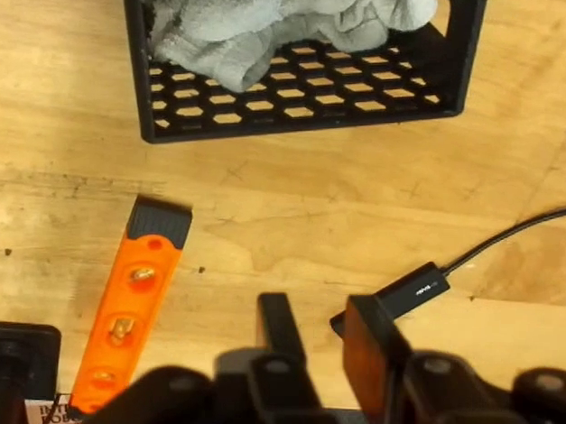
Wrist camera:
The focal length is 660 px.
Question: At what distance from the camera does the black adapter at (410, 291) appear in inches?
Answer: 20.8

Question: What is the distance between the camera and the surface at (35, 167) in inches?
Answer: 16.3

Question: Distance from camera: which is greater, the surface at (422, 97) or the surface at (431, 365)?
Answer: surface at (422, 97)

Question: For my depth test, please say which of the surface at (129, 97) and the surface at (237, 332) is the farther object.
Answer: surface at (237, 332)

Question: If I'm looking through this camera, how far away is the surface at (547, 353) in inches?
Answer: 24.4

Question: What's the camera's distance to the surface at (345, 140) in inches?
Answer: 17.6

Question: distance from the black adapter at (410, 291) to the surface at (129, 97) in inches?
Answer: 10.4

